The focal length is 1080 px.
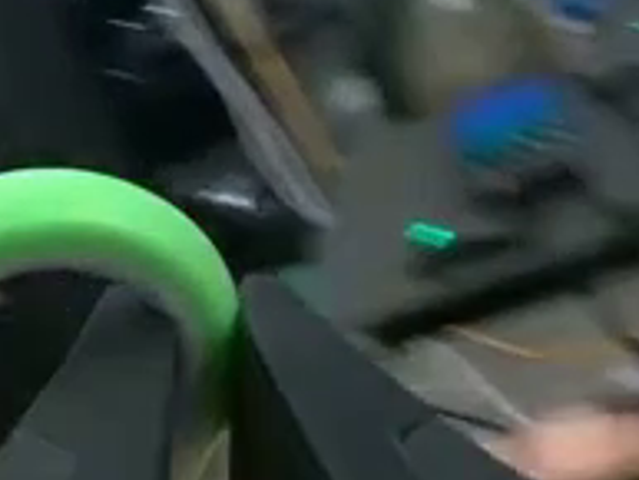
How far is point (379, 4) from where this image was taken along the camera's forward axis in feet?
11.611

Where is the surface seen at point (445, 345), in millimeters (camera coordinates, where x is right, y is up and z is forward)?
(106, -93, 1029)

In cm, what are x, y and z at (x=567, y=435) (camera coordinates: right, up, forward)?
(17.1, -13.8, 84.6)

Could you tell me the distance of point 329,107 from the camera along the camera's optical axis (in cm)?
347.4

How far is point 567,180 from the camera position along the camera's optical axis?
1.100 m

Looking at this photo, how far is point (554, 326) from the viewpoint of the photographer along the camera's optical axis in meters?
0.990

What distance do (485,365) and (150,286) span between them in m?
0.917

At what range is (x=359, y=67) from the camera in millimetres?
3565

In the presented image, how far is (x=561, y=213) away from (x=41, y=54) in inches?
89.45

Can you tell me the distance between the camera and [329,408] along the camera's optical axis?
7.7 centimetres

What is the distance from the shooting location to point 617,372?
0.891 m

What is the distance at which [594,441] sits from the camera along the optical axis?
82.2 centimetres

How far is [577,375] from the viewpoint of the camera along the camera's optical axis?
0.911m

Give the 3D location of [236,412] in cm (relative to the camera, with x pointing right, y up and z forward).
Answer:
(-0.7, -1.4, 9.1)
